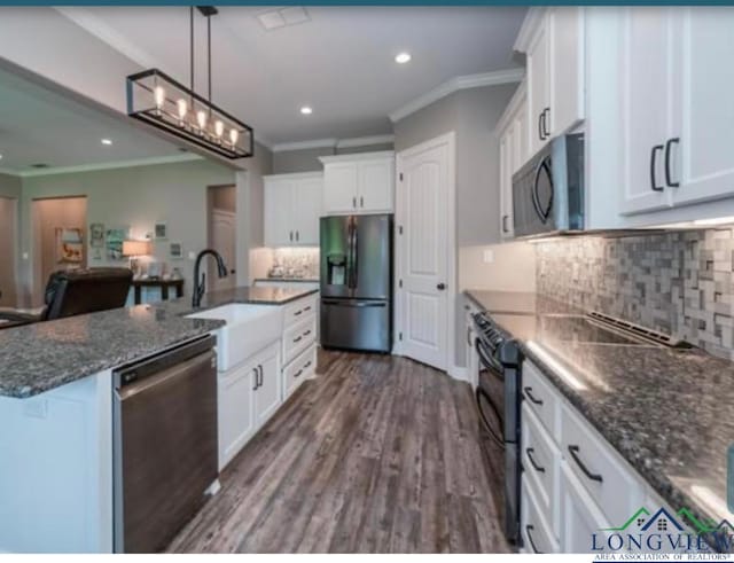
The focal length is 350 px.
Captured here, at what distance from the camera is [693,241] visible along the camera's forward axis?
130cm

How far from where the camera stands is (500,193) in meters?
3.32

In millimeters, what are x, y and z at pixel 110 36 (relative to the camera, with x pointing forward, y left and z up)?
(2598, 1904, 1823)

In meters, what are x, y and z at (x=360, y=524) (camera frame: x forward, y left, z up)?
(1.60, 0.03, -1.11)

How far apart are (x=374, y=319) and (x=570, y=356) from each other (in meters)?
3.20

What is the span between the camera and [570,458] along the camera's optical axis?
0.96m

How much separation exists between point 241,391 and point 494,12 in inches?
119

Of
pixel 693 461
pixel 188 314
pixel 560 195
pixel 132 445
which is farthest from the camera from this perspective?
pixel 188 314

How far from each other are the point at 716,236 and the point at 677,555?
3.55ft

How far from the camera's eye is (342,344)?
450 cm

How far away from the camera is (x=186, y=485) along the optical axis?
1529 millimetres

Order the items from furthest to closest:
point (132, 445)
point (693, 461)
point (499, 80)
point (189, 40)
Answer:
point (499, 80) → point (189, 40) → point (132, 445) → point (693, 461)

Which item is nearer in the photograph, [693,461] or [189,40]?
[693,461]

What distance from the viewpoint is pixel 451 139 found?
3496mm

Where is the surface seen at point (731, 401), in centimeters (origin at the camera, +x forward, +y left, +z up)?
(83, -87, -29)

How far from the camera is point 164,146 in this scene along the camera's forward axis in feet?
17.6

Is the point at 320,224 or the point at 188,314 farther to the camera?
the point at 320,224

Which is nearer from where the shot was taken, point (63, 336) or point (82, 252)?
point (63, 336)

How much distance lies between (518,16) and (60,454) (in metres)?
3.50

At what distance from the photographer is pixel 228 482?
74.5 inches

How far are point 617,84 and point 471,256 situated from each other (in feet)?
7.33

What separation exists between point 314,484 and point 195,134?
7.79 feet

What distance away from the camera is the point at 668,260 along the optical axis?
4.70 feet
